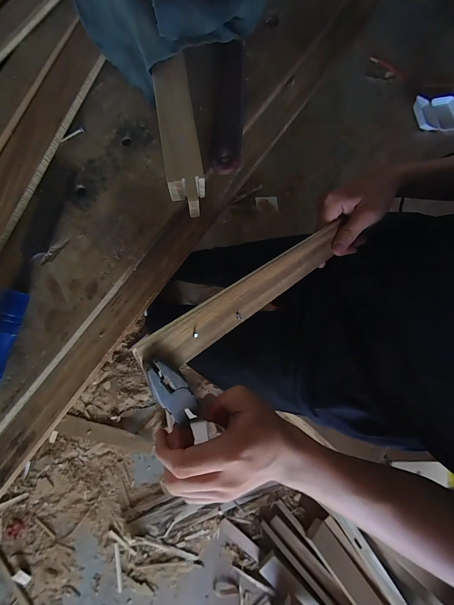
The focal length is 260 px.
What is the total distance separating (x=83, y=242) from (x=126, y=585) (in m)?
1.304

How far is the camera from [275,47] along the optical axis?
288 mm

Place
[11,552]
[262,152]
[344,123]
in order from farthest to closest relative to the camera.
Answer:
[344,123], [11,552], [262,152]

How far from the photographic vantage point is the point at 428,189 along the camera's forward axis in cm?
34.4

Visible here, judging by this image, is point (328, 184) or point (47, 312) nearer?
point (47, 312)

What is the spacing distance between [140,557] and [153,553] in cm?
4.8

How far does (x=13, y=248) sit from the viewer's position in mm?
242

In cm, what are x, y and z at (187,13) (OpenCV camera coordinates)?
(-4.0, -28.9, 23.4)

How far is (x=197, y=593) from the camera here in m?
1.034

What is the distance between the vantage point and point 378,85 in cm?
121.2

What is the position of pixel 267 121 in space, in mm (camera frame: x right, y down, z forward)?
(47, -218, 295)

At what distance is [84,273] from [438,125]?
1688 millimetres

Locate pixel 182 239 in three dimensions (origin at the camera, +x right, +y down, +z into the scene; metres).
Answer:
(-0.049, -0.071, 0.276)

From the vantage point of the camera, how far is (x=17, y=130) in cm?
24.0

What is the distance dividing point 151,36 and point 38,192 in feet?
0.618

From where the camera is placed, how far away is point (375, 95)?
120.2 centimetres

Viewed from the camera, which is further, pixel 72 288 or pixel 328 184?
pixel 328 184

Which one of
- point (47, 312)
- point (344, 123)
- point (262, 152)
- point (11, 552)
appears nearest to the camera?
point (47, 312)

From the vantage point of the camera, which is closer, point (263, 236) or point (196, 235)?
point (196, 235)

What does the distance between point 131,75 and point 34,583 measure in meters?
1.519

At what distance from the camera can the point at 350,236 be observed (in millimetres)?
325

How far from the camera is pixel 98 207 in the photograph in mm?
257

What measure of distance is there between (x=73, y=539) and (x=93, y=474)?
212 millimetres
